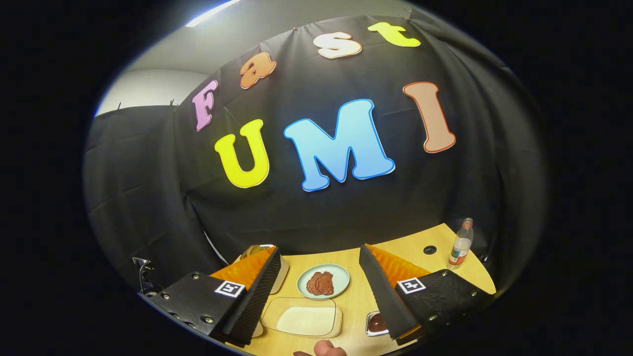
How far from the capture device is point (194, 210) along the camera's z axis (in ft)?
2.449

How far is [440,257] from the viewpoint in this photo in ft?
1.177

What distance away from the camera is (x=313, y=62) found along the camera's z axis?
18.77 inches

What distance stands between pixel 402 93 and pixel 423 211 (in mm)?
510

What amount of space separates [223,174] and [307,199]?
1.446 feet

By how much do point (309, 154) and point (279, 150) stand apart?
12.3cm

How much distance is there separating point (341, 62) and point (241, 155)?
616 mm

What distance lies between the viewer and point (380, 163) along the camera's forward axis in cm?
50.4

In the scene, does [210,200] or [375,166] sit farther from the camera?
[210,200]

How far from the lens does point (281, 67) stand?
509 mm

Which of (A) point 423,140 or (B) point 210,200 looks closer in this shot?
(A) point 423,140

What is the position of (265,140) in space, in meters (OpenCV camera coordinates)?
(-0.209, -0.184, 0.597)

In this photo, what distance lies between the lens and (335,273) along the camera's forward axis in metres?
0.502

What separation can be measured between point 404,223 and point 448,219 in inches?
8.91

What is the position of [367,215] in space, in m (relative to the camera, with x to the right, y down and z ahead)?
(0.188, 0.150, 0.569)

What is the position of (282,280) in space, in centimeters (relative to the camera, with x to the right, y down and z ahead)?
(-14.6, 46.4, 52.0)

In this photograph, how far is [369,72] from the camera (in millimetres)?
436

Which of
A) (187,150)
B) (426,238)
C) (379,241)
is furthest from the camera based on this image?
(187,150)

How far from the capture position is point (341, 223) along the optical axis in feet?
1.979

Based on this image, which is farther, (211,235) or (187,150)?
(211,235)

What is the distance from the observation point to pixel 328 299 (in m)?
0.375

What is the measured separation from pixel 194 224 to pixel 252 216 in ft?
1.423

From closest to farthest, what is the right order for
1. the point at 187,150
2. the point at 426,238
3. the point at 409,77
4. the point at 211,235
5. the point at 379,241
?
the point at 409,77 → the point at 426,238 → the point at 379,241 → the point at 187,150 → the point at 211,235
